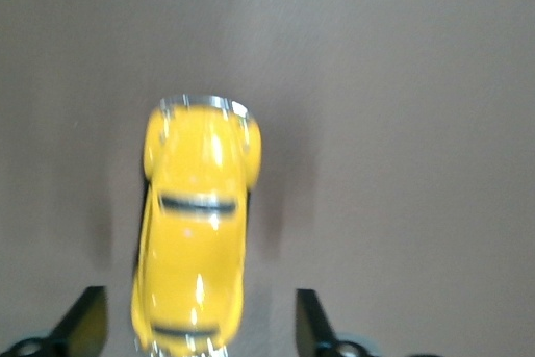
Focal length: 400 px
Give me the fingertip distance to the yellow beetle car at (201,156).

My estimate: 6.4 cm.

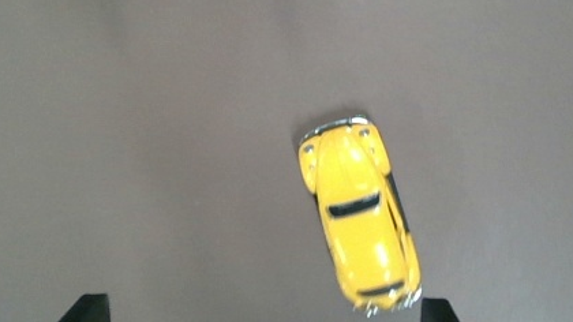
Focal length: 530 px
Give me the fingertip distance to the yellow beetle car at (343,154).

My estimate: 11.5 cm.

